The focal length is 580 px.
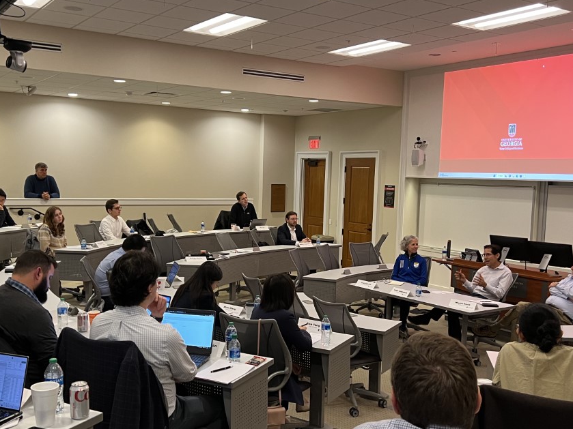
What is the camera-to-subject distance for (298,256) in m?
8.40

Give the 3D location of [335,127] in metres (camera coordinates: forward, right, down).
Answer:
(13.08, 1.09, -1.94)

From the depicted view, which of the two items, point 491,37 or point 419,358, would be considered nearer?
point 419,358

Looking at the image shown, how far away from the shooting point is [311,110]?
12729 mm

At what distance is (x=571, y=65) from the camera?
346 inches

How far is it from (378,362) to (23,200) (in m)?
8.08

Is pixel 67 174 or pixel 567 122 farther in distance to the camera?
pixel 67 174

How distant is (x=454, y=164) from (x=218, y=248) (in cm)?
446

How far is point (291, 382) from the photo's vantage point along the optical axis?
410 cm

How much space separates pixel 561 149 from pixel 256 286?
5605 millimetres

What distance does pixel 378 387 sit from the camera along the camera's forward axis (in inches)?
208

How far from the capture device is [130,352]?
8.57ft

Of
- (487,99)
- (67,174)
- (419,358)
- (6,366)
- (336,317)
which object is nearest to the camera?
(419,358)

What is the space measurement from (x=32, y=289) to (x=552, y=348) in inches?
117

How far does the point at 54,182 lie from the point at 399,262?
6578 millimetres

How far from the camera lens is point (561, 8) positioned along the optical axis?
6.76m

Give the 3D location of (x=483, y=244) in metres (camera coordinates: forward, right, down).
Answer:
(10.23, 3.43, 0.53)

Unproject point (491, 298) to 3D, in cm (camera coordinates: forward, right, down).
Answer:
(702, 245, 101)

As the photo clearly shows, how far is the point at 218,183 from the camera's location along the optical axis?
13959mm

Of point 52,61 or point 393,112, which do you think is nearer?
point 52,61

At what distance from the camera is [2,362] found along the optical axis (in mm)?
2578

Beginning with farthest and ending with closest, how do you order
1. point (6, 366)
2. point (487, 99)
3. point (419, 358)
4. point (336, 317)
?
point (487, 99) → point (336, 317) → point (6, 366) → point (419, 358)

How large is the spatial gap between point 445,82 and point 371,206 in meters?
2.86
